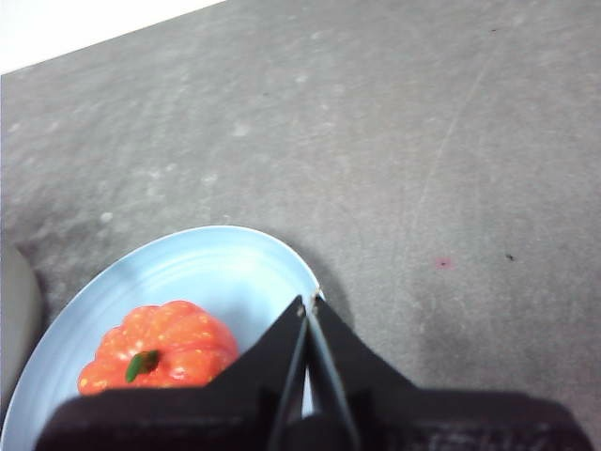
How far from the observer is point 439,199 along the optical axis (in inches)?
11.35

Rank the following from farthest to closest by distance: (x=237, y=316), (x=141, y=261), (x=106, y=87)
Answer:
(x=106, y=87) > (x=141, y=261) > (x=237, y=316)

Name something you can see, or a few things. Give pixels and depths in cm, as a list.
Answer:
- pumpkin (164, 352): 20.5 cm
- plate (240, 268): 29.3 cm

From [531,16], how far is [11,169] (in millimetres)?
571

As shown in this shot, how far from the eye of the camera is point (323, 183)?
0.330m

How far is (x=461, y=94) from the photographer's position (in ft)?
1.143

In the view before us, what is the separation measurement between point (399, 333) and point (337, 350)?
157mm

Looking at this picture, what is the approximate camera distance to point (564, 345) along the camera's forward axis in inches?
8.29

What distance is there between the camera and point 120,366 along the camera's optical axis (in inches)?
8.12

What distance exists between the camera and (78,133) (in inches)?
19.69

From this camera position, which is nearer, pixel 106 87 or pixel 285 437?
pixel 285 437

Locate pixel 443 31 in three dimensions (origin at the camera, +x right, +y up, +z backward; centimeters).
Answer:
(13.2, 18.8, -41.4)

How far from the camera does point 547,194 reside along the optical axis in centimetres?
26.6

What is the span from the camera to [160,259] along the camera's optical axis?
1.009ft

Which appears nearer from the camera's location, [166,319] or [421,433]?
[421,433]

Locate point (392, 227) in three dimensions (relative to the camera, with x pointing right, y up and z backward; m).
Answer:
(0.057, -0.002, -0.285)

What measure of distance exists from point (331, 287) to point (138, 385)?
0.407 feet

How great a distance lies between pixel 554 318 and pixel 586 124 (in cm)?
15.1
